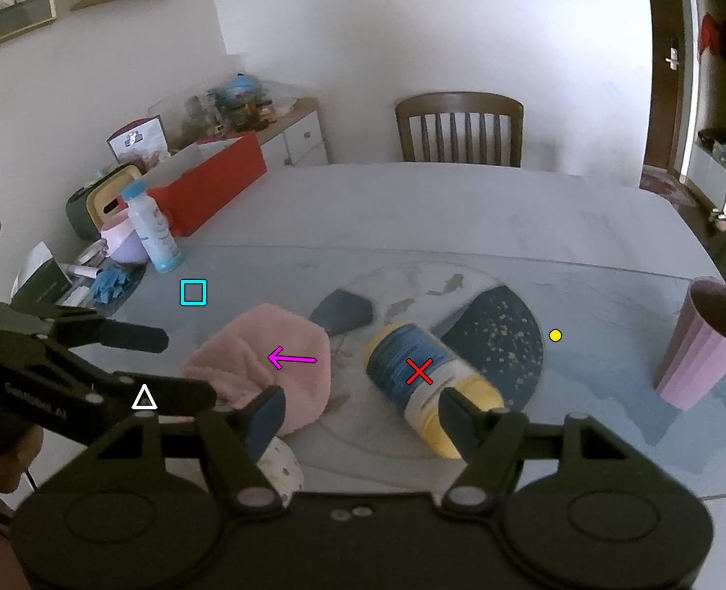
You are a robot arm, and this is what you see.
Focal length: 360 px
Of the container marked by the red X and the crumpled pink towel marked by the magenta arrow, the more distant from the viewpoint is the crumpled pink towel.
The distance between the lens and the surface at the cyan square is 48 centimetres.
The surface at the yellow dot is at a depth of 32 centimetres.
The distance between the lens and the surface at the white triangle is 14 centimetres.
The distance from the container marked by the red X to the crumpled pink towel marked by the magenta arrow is 13 centimetres.
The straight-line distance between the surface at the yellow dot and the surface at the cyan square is 47 centimetres.
